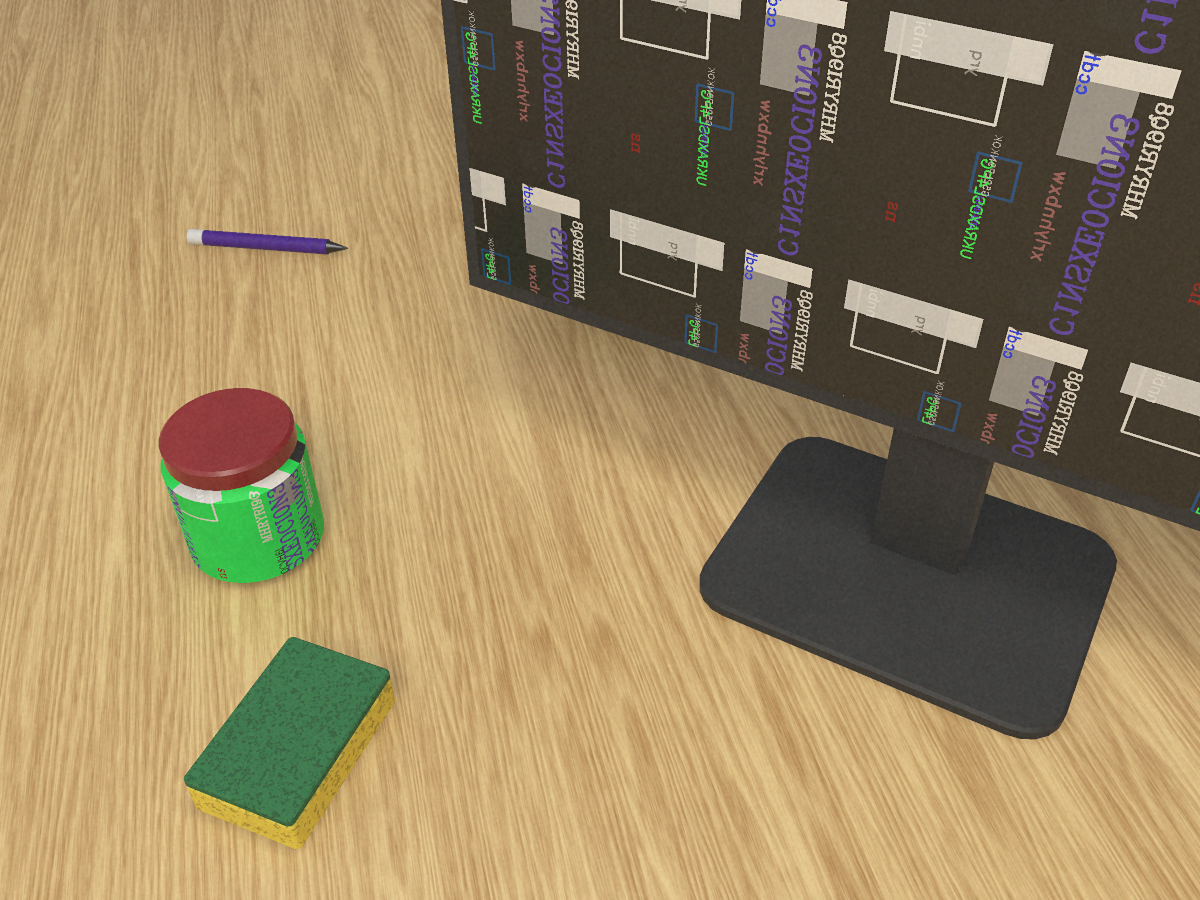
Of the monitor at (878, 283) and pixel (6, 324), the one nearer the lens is the monitor at (878, 283).
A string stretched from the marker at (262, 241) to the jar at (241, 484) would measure 37.9 centimeters.
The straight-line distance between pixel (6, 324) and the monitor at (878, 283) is 68.6 centimeters.
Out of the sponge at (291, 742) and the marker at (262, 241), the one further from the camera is the marker.
